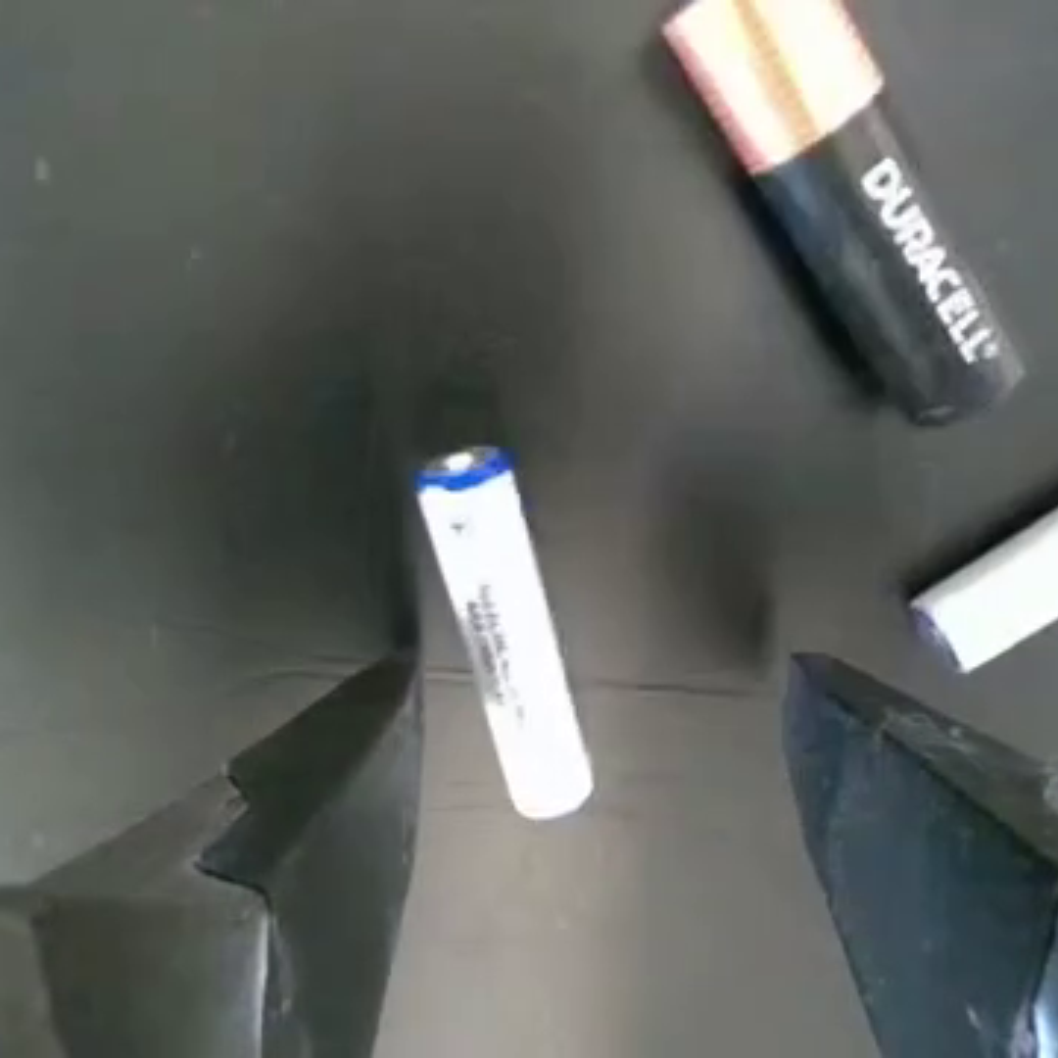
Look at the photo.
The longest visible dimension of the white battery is 4.5 cm.
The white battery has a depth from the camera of 10.5 cm.
